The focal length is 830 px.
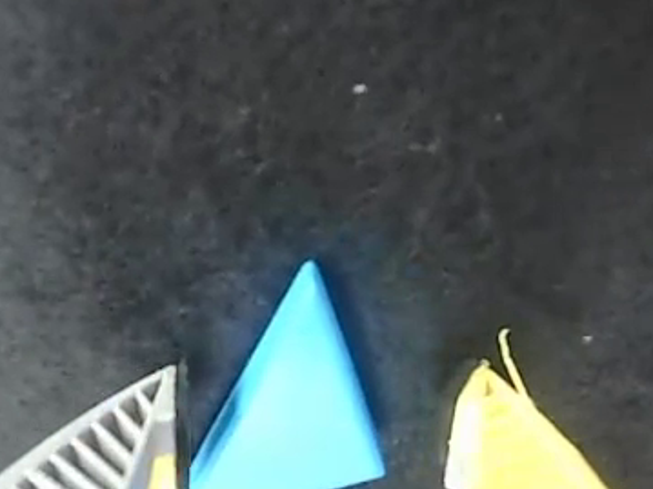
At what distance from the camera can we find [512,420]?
0.12m

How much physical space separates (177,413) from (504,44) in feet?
0.22

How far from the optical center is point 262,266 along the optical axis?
0.12 metres

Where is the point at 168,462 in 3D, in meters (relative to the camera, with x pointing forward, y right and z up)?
(0.112, -0.022, -0.030)

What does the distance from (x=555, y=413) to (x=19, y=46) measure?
9.9cm

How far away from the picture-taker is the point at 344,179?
11.9 cm

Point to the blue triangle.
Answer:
[290, 415]

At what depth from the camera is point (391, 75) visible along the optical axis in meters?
0.11

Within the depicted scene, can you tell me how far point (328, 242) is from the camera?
0.404 ft

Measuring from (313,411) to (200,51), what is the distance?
57 mm

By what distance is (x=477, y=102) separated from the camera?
0.381 ft

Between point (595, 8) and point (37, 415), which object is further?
point (37, 415)

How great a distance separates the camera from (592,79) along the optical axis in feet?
0.38

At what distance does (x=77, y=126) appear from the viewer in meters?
0.11

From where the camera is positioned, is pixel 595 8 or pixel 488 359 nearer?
pixel 595 8

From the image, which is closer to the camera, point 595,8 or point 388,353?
point 595,8

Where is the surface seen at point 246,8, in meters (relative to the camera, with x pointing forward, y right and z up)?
(0.109, -0.011, 0.031)
